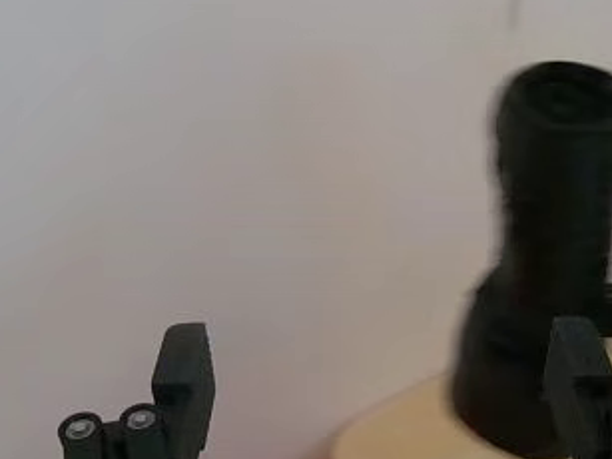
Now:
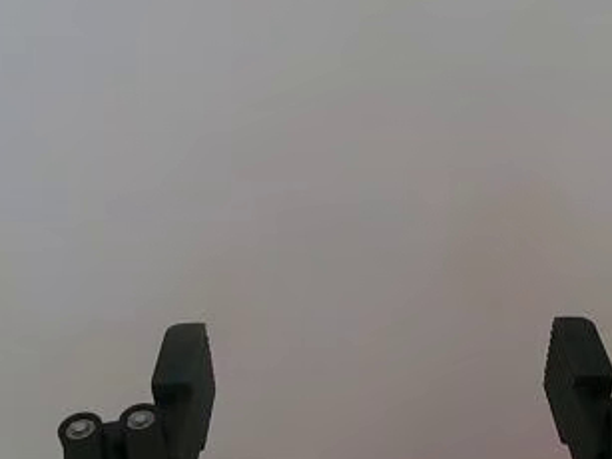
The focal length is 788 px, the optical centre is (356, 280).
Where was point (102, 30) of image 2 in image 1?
out of view
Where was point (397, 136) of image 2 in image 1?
[39, 145]
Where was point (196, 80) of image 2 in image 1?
out of view
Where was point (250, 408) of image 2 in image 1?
out of view
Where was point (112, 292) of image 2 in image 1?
out of view
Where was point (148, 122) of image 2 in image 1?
out of view
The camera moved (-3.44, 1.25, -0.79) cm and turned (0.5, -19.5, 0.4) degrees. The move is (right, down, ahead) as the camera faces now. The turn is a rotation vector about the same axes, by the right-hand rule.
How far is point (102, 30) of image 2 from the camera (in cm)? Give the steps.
Same point in image 1: out of view, so can't triangulate
Depth ~ 29.4 cm
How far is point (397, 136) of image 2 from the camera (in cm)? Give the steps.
Same point in image 1: (39, 145)
Lens distortion: small
Corrected for the turn = (39, 145) rotated by (-0.5, 19.5, -0.4) degrees = (322, 163)
Disparity in x = 322 - 397 = -75 px
Pixels from centre = 322 - 356 = -34 px
Depth = (focal length * move right - pixels from centre * move ahead) / disparity = (788 * (-3.44) - (-34) * (-0.79)) / (-75) = (-2710.72 - 26.86) / (-75) = -2737.58 / (-75) = 36.5 cm
